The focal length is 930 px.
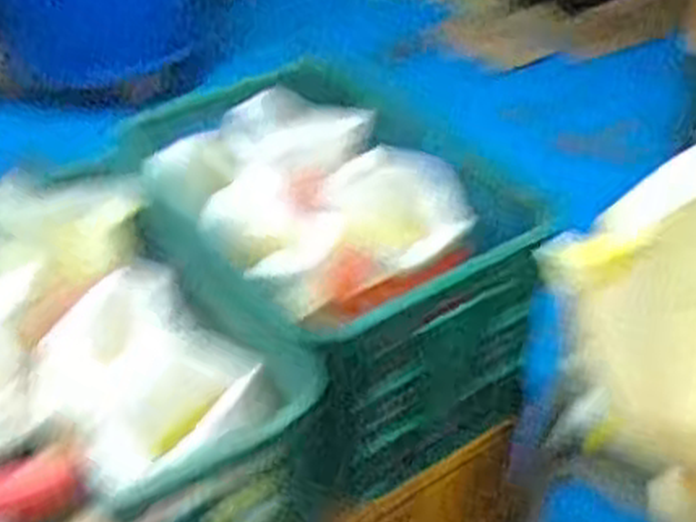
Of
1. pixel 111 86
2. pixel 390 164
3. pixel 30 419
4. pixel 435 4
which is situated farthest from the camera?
pixel 435 4

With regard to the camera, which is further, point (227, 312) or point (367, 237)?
point (367, 237)

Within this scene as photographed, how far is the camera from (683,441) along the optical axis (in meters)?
0.56

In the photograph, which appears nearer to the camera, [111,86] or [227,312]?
[227,312]

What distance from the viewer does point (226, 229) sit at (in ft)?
3.86

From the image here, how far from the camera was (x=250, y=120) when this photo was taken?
1286 mm

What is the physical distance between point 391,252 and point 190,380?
1.137 feet

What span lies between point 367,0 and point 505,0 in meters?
0.41

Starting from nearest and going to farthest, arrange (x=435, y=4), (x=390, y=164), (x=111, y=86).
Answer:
(x=390, y=164) → (x=111, y=86) → (x=435, y=4)

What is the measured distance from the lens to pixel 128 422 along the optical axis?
969mm

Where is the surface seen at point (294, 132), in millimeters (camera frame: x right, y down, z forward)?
(-74, -179, 1295)

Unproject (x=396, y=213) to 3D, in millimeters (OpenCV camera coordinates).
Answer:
(61, -60, 1173)

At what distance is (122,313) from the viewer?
1022 millimetres

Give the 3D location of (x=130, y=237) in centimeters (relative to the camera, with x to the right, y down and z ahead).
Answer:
(-26.1, -2.8, 112.0)

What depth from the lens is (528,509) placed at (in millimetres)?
1229

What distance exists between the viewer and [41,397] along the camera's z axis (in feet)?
3.29

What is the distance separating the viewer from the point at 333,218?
1.18 m

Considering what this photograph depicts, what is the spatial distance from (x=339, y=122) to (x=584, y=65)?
1337 millimetres

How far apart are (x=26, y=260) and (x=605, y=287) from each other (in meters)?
0.76

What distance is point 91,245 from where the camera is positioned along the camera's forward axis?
1113 mm

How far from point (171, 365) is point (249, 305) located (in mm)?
104

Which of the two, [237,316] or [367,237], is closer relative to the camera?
[237,316]

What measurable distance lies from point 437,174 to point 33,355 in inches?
20.53
